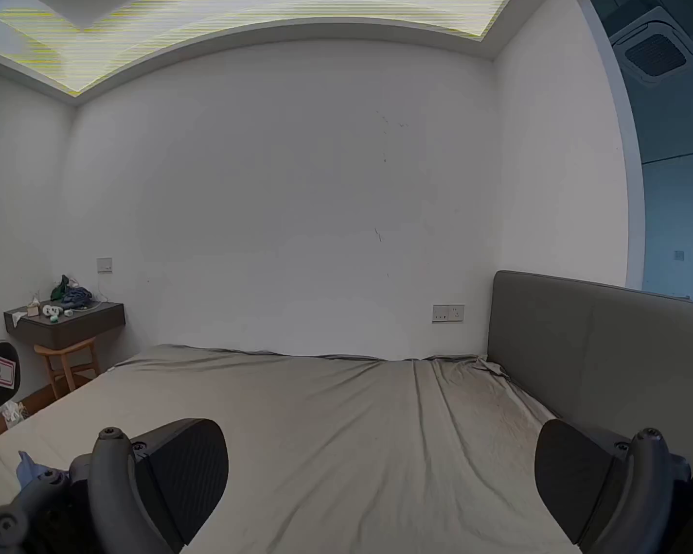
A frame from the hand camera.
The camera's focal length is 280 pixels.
the spot at pixel column 371, row 218 camera range = 1.37 m.
the spot at pixel column 305, row 393 distance from lens = 1.03 m.
distance from the spot at pixel column 210, row 117 to the spot at pixel column 224, row 293 = 1.02 m.
the spot at pixel column 597, row 269 depth from viewpoint = 0.66 m.
camera-to-spot at pixel column 284, row 143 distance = 1.34 m.
depth of the spot at pixel column 210, row 117 = 1.34 m.
